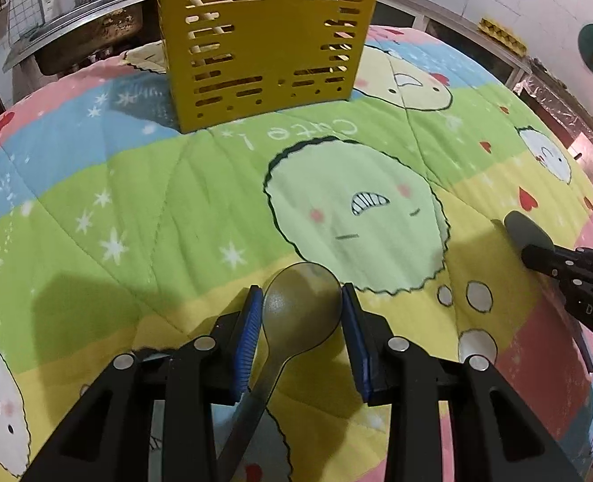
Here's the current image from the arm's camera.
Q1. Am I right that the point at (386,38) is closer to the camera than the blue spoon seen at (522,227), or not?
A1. no

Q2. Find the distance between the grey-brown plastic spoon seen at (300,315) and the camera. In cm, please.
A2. ~11.7 cm

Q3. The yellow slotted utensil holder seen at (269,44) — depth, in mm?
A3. ~145 mm

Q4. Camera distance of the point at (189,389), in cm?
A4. ~5.7 cm

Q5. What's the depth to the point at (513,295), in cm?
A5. ~13.9 cm

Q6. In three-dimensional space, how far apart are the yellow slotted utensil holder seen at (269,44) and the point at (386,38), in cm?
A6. ~27.2 cm

